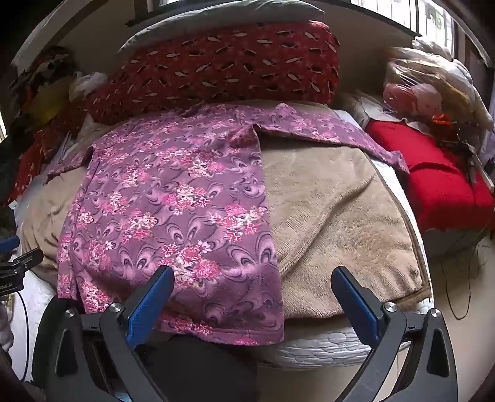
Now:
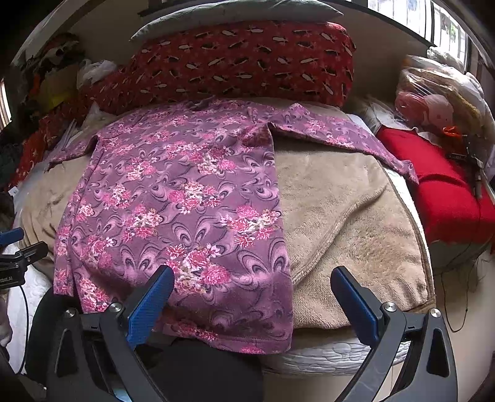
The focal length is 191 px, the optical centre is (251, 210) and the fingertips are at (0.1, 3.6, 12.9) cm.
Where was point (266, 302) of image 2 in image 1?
[256, 293]
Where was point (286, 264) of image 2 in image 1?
[272, 255]
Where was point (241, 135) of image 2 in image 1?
[229, 138]
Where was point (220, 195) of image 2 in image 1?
[209, 196]
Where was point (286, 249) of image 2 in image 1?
[273, 242]
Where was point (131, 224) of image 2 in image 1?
[128, 228]
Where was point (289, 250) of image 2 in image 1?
[276, 243]
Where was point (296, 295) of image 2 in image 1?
[285, 286]
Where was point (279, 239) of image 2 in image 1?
[265, 232]
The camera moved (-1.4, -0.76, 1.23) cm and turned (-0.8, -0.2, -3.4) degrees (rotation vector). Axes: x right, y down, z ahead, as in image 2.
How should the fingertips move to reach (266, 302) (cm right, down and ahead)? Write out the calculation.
Match in image 1: (256, 293)
Lens distortion: too large to triangulate
Estimated depth ~ 16.7 cm
Right of the camera ~ 1.5 cm
Down from the camera ~ 8.8 cm
From the fingertips = (right, down, depth) - fingertips = (1.5, 8.8, 16.7) - (0.1, 3.6, 12.9) = (1.4, 5.2, 3.8) cm
Would closing now pinch that exact spot? no
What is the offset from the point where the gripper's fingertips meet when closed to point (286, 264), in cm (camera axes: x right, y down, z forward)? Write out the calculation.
Match in image 1: (272, 255)
Lens distortion: small
Without the rotation = (272, 255) rotated by (0.8, 0.2, 3.4) degrees = (270, 253)
Shift in x = 270 - 286 = -16 px
Pixels from centre = 270 - 251 = 19 px
Depth = (focal length * move right - pixels from centre * move ahead) / shift = (191 * (-1.4) - 19 * 1.23) / (-16) = (-267.4 - 23.37) / (-16) = -290.77 / (-16) = 18.2 cm
Right of the camera ~ 3.4 cm
Down from the camera ~ 5.3 cm
From the fingertips = (right, down, depth) - fingertips = (3.4, 5.3, 18.2) - (0.1, 3.6, 12.9) = (3.3, 1.7, 5.3) cm
Would closing now pinch that exact spot? no
